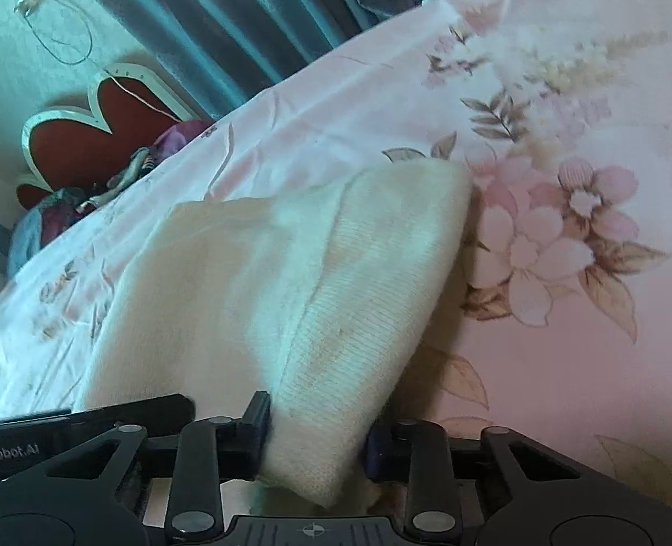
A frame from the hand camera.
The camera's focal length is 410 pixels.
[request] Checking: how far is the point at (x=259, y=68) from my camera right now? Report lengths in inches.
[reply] 55.9 inches, roughly.
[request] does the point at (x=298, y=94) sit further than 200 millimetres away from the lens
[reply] yes
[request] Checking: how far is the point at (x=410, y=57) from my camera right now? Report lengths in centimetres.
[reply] Approximately 30.5 centimetres.
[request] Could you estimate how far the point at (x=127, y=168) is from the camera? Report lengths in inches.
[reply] I'd estimate 65.6 inches.
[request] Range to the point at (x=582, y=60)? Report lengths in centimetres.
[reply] About 19.8 centimetres.
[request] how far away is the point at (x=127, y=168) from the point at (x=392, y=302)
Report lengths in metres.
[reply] The distance is about 1.880 metres.
